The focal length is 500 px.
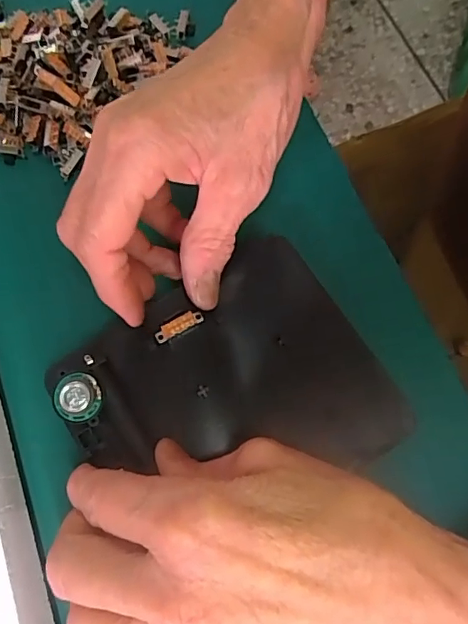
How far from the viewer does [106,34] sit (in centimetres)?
28.1

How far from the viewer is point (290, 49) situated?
0.19 meters

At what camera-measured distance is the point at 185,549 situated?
0.445 ft

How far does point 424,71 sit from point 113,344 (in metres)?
1.30

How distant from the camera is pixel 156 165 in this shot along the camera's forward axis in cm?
17.8

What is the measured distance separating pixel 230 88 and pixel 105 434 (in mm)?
145

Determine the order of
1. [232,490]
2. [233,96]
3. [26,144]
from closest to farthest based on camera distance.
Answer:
[232,490] → [233,96] → [26,144]

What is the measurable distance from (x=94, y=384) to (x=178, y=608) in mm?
97

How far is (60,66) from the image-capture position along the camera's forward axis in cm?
27.1

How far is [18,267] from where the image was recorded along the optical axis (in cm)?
25.6

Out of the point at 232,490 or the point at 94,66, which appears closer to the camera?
the point at 232,490

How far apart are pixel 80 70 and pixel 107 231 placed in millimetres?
138

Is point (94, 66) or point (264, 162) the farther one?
point (94, 66)

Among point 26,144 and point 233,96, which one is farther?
point 26,144

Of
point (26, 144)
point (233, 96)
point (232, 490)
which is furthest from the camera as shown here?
point (26, 144)

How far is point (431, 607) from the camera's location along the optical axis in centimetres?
14.6

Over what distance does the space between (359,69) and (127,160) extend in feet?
4.15

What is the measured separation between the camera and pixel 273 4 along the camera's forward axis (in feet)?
0.65

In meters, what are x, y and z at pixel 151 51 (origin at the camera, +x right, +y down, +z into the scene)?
(-0.050, -0.148, 0.284)

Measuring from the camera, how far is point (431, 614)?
0.479 ft

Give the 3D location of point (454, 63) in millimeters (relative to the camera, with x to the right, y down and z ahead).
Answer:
(510, -593, 1285)

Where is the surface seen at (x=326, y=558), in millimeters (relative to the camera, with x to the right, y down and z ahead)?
(24, 70, 144)

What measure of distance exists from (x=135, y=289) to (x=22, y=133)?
13.3 centimetres
